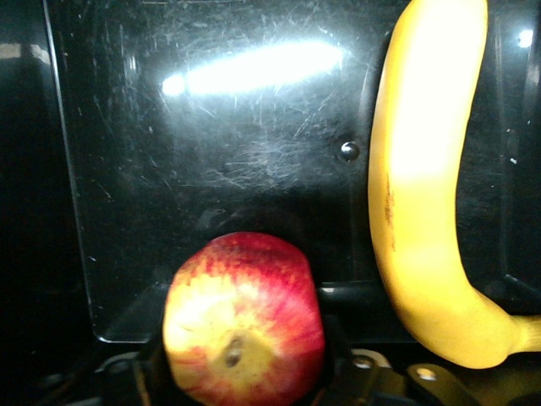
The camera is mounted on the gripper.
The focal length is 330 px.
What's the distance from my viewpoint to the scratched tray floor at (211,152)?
17.1 centimetres
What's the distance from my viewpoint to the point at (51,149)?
16.3 centimetres
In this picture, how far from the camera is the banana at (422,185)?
13.2 centimetres
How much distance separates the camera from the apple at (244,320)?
11.8 centimetres
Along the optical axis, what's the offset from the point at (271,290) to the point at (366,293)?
5.9 centimetres
